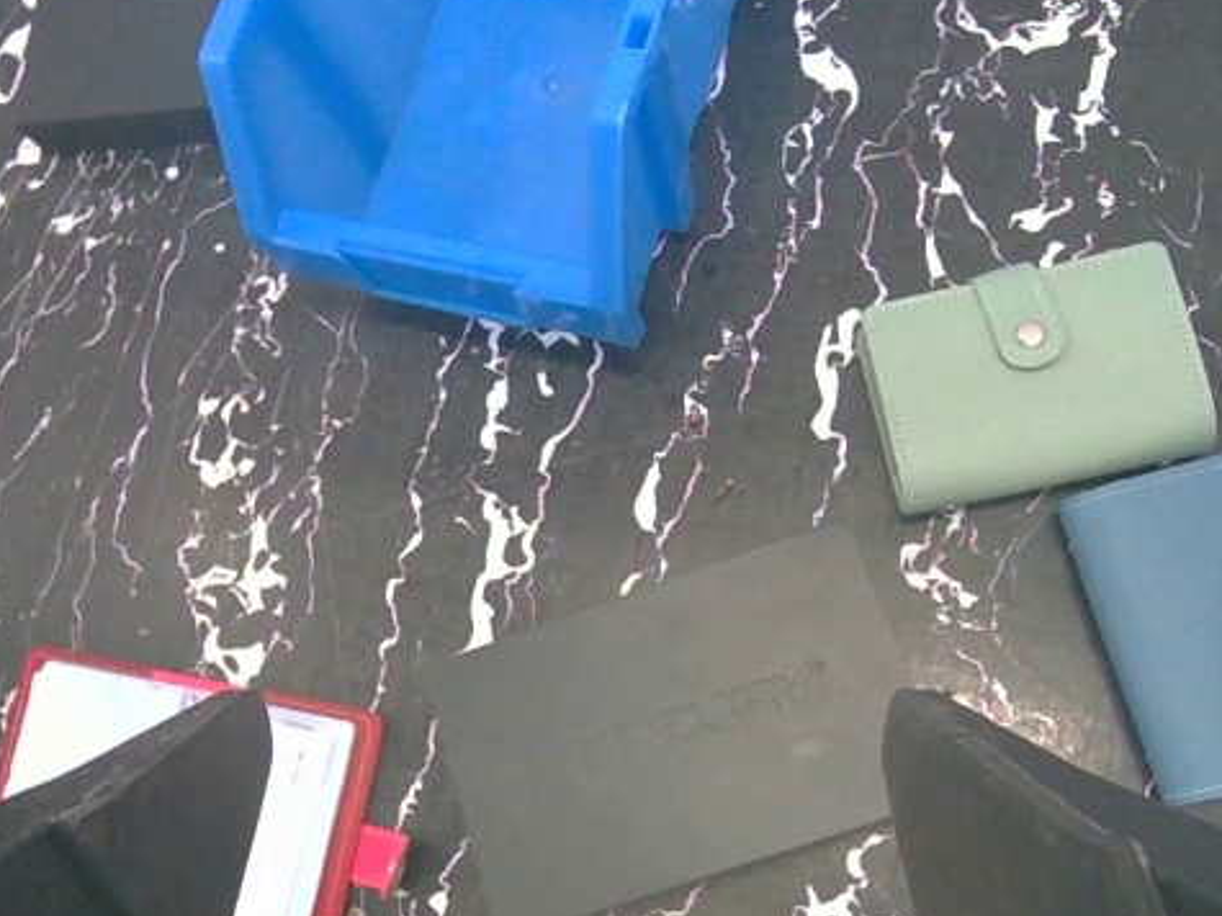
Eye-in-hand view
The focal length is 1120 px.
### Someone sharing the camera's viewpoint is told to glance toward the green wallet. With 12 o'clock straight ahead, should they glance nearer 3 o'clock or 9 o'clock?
3 o'clock

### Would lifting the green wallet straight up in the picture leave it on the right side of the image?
yes

